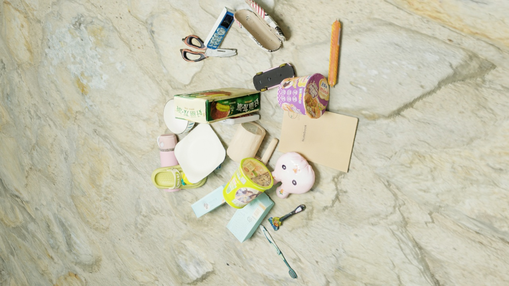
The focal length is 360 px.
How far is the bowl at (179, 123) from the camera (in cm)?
119.9
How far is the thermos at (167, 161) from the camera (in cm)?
128.5
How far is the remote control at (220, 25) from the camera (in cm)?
104.4
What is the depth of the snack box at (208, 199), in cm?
118.2
